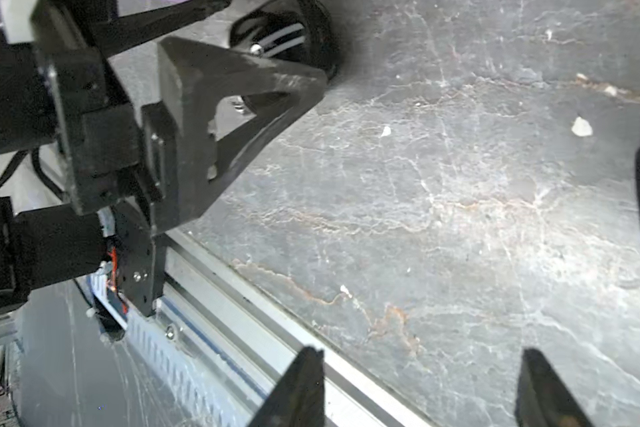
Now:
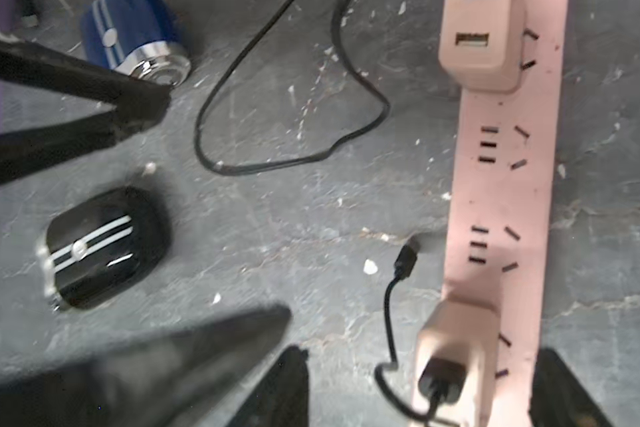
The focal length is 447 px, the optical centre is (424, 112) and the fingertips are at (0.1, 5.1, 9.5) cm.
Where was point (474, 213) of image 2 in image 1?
out of view
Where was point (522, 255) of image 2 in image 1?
out of view
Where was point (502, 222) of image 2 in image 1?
out of view
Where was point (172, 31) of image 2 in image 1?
out of view
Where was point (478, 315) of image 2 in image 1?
out of view
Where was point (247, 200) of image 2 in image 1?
[428, 22]
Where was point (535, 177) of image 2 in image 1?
out of view
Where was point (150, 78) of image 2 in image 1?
out of view
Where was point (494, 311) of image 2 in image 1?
out of view
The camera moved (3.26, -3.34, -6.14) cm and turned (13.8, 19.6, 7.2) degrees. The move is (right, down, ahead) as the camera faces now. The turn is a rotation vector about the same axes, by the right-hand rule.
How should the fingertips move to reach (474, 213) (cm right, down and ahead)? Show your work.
In image 1: out of view, so can't triangulate
Depth by eye ≈ 20.3 cm
Right of the camera ≈ 2.3 cm
Down from the camera ≈ 4.3 cm
From the fingertips = (right, down, depth) - fingertips = (2.3, 4.3, 20.3) - (0.1, 5.1, 9.5) = (2.2, -0.8, 10.8) cm
Would closing now pinch that exact spot? no
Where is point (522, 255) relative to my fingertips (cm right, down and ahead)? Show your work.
In image 1: out of view, so can't triangulate
Depth by eye ≈ 19.6 cm
Right of the camera ≈ 4.3 cm
Down from the camera ≈ 5.8 cm
From the fingertips = (right, down, depth) - fingertips = (4.3, 5.8, 19.6) - (0.1, 5.1, 9.5) = (4.2, 0.7, 10.1) cm
Would closing now pinch that exact spot? no
